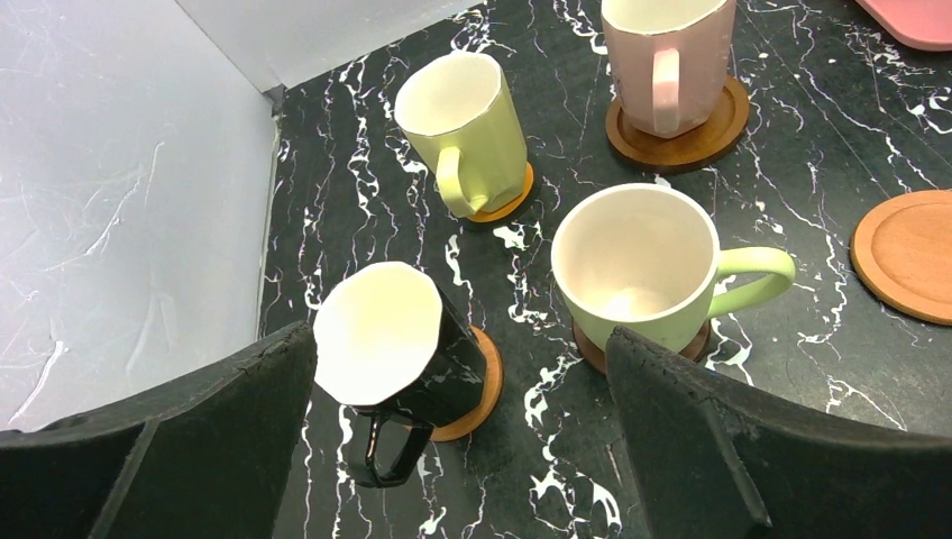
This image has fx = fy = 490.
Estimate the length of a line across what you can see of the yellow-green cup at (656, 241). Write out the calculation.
Physical span ≈ 8.4 cm
Endpoints: (625, 184), (702, 324)
Span in pixels = √((702 − 625)² + (324 − 184)²) = 160 px
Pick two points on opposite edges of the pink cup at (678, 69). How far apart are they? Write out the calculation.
Physical span ≈ 7.8 cm
Endpoints: (611, 69), (725, 69)
Span in pixels = 725 − 611 = 114 px
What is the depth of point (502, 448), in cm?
32.9
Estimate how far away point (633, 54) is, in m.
0.316
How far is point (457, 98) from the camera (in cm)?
35.6
